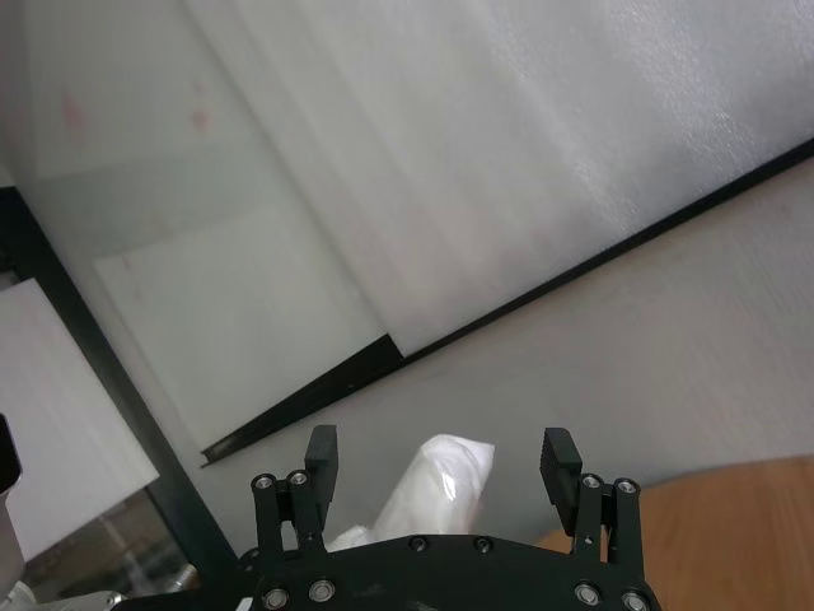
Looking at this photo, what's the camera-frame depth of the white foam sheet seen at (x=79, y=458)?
72.6 inches.
